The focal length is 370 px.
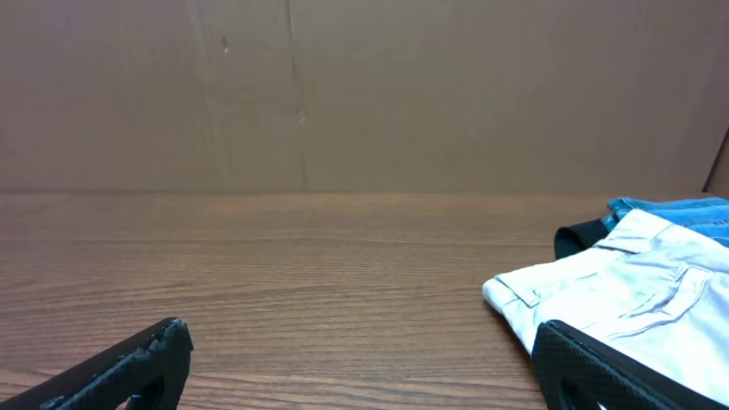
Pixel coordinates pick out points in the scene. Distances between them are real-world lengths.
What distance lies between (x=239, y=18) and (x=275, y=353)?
458 mm

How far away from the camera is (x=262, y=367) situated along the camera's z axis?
31.2 centimetres

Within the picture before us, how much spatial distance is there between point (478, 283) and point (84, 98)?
2.167 feet

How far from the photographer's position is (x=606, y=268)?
1.197 feet

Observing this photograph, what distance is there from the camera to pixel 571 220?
1.749ft

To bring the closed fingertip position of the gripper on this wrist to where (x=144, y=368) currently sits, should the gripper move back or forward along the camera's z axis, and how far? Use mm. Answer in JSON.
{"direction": "back", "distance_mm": 19}

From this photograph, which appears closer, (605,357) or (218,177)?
(605,357)

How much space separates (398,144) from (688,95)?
433 millimetres

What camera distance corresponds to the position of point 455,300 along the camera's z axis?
0.384 metres

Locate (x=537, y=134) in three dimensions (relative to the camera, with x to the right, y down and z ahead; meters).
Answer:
(0.277, -0.108, 0.579)

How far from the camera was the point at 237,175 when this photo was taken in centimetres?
63.9

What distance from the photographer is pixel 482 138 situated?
586 millimetres

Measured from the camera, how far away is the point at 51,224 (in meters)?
0.556

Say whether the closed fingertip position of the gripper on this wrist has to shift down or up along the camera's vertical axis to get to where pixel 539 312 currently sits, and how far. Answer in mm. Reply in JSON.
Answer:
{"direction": "down", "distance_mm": 59}

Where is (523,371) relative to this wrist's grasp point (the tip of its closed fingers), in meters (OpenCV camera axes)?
(0.134, 0.104, 0.207)

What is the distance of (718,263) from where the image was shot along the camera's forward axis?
327 millimetres

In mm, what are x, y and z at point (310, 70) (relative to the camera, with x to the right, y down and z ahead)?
(-76, -201, 555)

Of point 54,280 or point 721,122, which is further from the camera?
point 721,122

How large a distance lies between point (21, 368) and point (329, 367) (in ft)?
0.874

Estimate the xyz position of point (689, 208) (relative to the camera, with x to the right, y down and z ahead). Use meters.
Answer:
(0.417, 0.007, 0.464)

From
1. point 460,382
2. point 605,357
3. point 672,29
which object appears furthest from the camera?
point 672,29

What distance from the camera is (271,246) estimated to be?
1.600 ft

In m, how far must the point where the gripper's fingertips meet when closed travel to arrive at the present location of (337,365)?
0.242

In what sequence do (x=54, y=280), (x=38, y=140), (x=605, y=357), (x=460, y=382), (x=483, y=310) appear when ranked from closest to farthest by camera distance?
(x=605, y=357)
(x=460, y=382)
(x=483, y=310)
(x=54, y=280)
(x=38, y=140)

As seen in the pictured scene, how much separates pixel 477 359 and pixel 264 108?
466mm

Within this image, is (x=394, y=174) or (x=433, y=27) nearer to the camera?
(x=433, y=27)

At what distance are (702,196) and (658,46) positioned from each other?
0.847ft
